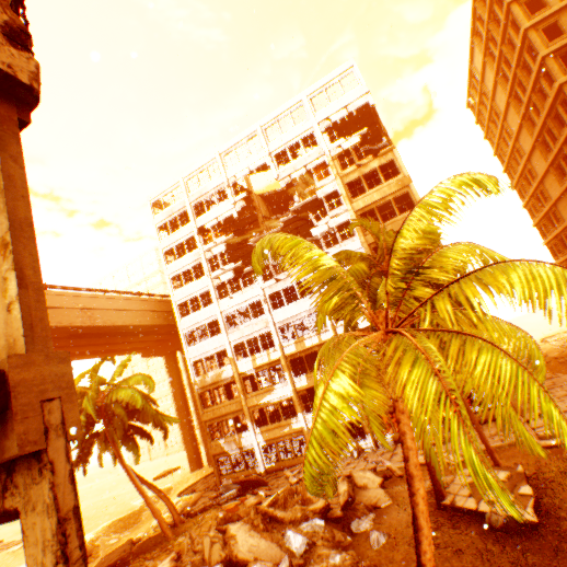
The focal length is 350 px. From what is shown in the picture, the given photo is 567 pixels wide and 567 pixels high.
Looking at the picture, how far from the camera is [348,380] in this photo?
16.2 ft

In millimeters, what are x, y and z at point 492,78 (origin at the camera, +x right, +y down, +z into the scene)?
(24603, -24202, 40724)

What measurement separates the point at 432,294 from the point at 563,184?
40783 millimetres

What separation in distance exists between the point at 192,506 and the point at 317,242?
25.7 meters

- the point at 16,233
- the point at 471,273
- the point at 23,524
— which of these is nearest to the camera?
the point at 23,524

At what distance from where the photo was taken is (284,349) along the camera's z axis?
30.1 m

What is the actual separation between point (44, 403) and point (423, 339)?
409 cm

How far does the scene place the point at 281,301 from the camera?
3667cm

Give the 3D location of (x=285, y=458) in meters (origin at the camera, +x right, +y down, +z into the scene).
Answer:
(0.18, 15.97, 32.12)

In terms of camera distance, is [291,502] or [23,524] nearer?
[23,524]

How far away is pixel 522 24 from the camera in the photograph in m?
29.5

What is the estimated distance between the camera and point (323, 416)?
15.9 feet

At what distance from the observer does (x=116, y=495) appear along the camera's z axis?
45.9 meters

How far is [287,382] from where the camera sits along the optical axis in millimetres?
29810

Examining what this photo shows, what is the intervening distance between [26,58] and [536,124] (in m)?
44.6

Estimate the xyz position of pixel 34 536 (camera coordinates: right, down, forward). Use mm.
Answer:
(-1707, 1738, 2444)

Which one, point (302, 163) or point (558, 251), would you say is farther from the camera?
point (558, 251)

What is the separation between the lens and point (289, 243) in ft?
19.3

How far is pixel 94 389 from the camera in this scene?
76.0 ft

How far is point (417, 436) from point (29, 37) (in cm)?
809

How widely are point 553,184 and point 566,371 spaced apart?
68.1 feet

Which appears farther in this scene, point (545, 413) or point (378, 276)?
point (378, 276)

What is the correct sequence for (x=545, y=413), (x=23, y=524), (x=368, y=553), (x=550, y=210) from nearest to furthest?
(x=23, y=524)
(x=545, y=413)
(x=368, y=553)
(x=550, y=210)
